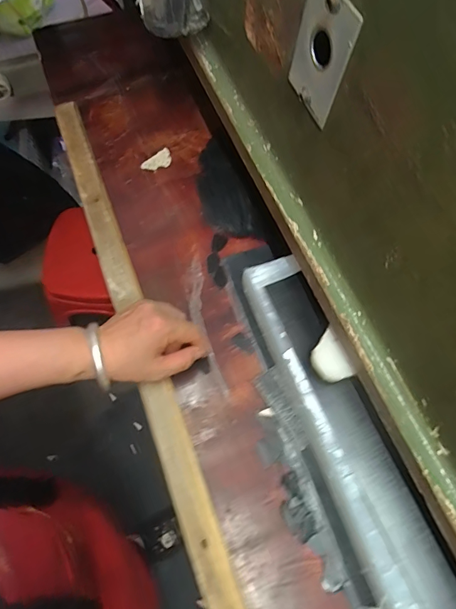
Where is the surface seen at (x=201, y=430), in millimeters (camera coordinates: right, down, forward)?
(-29, 129, 439)

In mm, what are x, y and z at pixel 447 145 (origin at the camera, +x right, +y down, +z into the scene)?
(116, -84, 216)

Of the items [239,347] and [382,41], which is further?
[239,347]

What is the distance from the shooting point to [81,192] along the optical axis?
1.679 ft

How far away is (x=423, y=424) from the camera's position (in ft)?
1.110

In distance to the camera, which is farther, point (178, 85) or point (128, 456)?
point (128, 456)

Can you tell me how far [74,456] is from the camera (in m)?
1.190

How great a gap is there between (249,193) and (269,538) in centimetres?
37.1

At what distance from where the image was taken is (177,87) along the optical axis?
61.4 cm

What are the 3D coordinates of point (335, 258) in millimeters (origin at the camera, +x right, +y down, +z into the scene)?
(98, -43, 381)

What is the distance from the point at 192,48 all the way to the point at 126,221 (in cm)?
23.9

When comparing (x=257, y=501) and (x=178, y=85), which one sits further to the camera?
(x=178, y=85)

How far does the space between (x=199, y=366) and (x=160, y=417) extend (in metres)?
0.071

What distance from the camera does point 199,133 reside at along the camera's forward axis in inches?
22.94

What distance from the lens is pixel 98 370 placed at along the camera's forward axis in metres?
0.395

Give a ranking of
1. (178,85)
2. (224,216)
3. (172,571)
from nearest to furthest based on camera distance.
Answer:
(224,216), (178,85), (172,571)

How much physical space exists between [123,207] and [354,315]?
1.070 ft

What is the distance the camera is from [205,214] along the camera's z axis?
52.7cm

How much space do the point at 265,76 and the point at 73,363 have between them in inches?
12.96

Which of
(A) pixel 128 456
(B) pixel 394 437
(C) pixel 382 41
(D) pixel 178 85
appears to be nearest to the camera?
(C) pixel 382 41

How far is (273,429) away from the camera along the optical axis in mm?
438

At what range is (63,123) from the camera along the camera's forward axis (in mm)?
546

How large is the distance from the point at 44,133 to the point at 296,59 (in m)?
1.067
